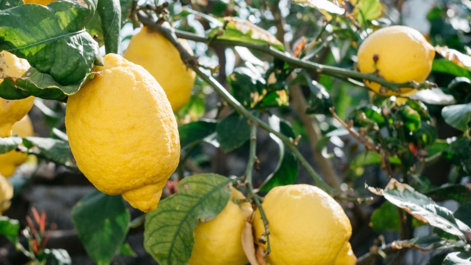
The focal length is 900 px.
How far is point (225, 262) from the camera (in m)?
0.743
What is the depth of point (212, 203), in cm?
72.9
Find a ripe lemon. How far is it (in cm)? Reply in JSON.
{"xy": [123, 132], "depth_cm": 57.6}
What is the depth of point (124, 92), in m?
0.576
